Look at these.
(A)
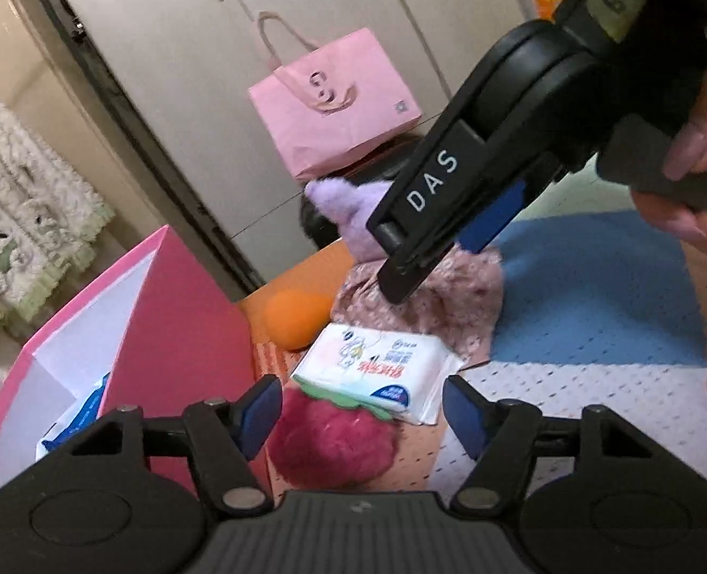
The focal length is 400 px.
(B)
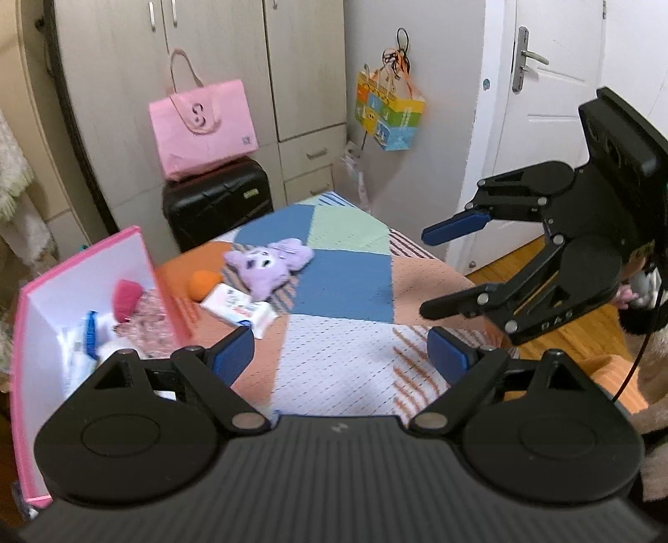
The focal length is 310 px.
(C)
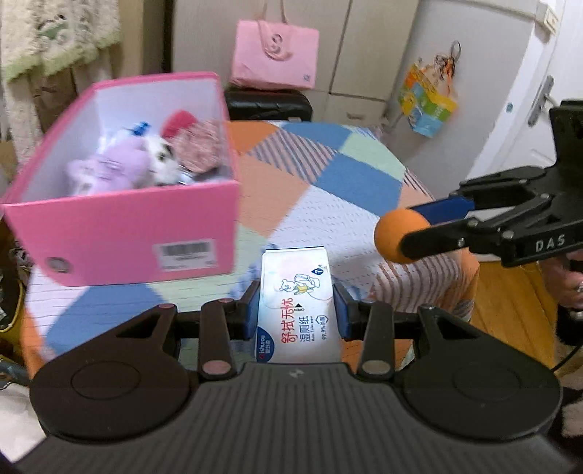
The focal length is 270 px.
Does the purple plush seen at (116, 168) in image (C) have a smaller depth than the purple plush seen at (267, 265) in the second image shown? yes
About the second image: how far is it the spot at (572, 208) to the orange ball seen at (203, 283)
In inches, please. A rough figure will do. 15 inches
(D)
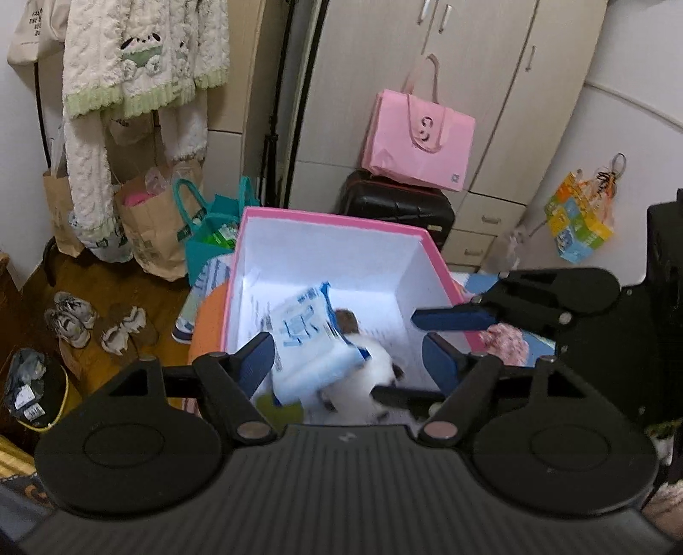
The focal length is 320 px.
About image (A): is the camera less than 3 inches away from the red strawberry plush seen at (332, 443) no
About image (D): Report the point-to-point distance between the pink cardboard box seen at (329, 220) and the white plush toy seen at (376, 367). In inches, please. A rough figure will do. 6 inches
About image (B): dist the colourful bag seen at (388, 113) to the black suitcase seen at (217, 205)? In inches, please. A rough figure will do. 24 inches
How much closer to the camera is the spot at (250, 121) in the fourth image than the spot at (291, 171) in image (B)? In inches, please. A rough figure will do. 10 inches
